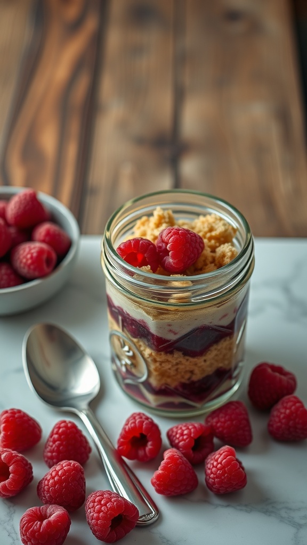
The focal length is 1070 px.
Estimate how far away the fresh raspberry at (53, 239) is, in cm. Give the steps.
Edges: (35, 226), (69, 249)
True size ≈ 2.2 cm
Size in the image = √((69 - 35)² + (249 - 226)²) = 41 px
Depth = focal length × true size / size in the image = 1070 × 2.2 / 41 = 57.4 cm
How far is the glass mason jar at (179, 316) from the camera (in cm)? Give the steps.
Edges: (177, 190), (179, 417)
True size ≈ 10.9 cm
Size in the image = √((179 - 177)² + (417 - 190)²) = 227 px
Depth = focal length × true size / size in the image = 1070 × 10.9 / 227 = 51.4 cm
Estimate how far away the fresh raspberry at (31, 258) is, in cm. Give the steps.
Edges: (10, 260), (56, 260)
True size ≈ 2.5 cm
Size in the image = 56 - 10 = 46 px
Depth = focal length × true size / size in the image = 1070 × 2.5 / 46 = 58.2 cm
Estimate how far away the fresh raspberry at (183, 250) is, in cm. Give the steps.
Edges: (156, 247), (204, 247)
True size ≈ 2.2 cm
Size in the image = 204 - 156 = 48 px
Depth = focal length × true size / size in the image = 1070 × 2.2 / 48 = 49.0 cm
